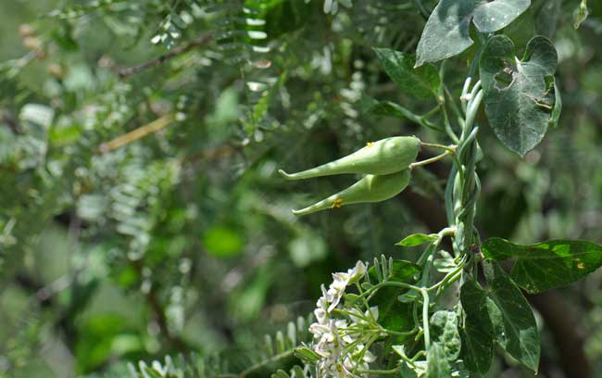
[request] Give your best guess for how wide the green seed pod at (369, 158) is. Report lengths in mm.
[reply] Around 13mm, I'd say.
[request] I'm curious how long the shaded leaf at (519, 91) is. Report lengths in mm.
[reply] close to 55mm
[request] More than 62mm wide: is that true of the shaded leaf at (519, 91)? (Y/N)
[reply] N.
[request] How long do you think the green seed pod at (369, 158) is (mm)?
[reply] I'd put the green seed pod at (369, 158) at 65mm.
